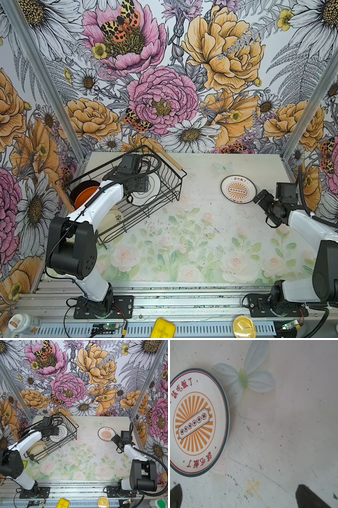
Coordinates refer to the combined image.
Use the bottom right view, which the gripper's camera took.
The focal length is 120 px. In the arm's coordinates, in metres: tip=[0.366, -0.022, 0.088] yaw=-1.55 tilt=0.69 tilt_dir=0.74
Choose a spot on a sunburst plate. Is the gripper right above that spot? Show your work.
Sunburst plate: pixel (193, 422)
Going straight down, the gripper lands at: (264, 465)
Offset right in the image ≈ -0.134 m
Offset up in the image ≈ 0.059 m
Image right, in the arm's axes = (cos(yaw), sin(yaw)) = (cos(-1.55), sin(-1.55)) = (0.021, -1.000)
Image up, in the arm's axes = (-sin(yaw), cos(yaw)) = (1.000, 0.021)
Move = offset right × image right + offset up × image up = -0.134 × (0.021, -1.000) + 0.059 × (1.000, 0.021) = (0.056, 0.135) m
New position = tip + move = (0.366, -0.022) + (0.056, 0.135) = (0.422, 0.113) m
Distance to move = √(0.056² + 0.135²) = 0.146 m
Lined up (within 0.02 m)? 0.146 ≥ 0.02, so no
